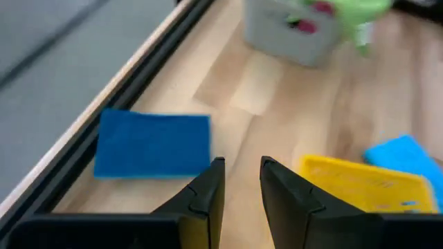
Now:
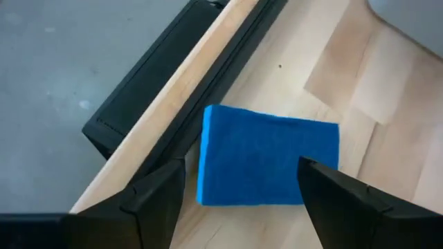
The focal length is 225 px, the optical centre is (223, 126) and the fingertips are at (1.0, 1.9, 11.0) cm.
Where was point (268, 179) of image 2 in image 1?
[150, 159]
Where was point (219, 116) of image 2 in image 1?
[112, 117]
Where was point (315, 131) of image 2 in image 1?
[188, 121]
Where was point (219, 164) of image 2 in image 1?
[111, 149]
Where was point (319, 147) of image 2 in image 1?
[193, 134]
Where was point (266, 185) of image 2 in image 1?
[148, 163]
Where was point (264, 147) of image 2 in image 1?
[147, 137]
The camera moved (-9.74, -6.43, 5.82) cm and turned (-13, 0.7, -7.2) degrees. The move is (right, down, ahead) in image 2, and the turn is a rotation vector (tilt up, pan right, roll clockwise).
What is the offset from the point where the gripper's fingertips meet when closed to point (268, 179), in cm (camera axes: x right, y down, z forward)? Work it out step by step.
In image 1: (150, 159)
Lens distortion: small
With the camera's turn undone = (150, 159) rotated by (13, -0.7, 7.2) degrees = (147, 98)
Disparity in x = 147 − 268 = -121 px
Pixels from centre = 147 − 223 = -76 px
Depth = (focal length × move right − pixels from centre × move ahead) / disparity = (225 × (-9.74) − (-76) × 5.82) / (-121) = (-2191.5 − (-442.32)) / (-121) = -1749.18 / (-121) = 14.5 cm
Right of the camera = (x − centre x) × depth / focal length = (268 − 223) × 14.5 / 225 = 2.9 cm
Down from the camera = (y − centre y) × depth / focal length = (179 − 126) × 14.5 / 225 = 3.4 cm
Offset = (right, down, depth) − fingertips = (2.9, 3.4, 14.5) − (1.0, 1.9, 11.0) = (1.9, 1.5, 3.5) cm
Would closing now pinch that exact spot? no
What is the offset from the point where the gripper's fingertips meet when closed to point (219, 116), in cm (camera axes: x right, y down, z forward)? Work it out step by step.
In image 1: (112, 117)
Lens distortion: small
With the camera's turn undone = (112, 117) rotated by (13, -0.7, 7.2) degrees = (109, 49)
Disparity in x = 109 − 219 = -110 px
Pixels from centre = 109 − 223 = -114 px
Depth = (focal length × move right − pixels from centre × move ahead) / disparity = (225 × (-9.74) − (-114) × 5.82) / (-110) = (-2191.5 − (-663.48)) / (-110) = -1528.02 / (-110) = 13.9 cm
Right of the camera = (x − centre x) × depth / focal length = (219 − 223) × 13.9 / 225 = -0.2 cm
Down from the camera = (y − centre y) × depth / focal length = (116 − 126) × 13.9 / 225 = -0.6 cm
Offset = (right, down, depth) − fingertips = (-0.2, -0.6, 13.9) − (1.0, 1.9, 11.0) = (-1.2, -2.5, 2.9) cm
Would closing now pinch that exact spot? no
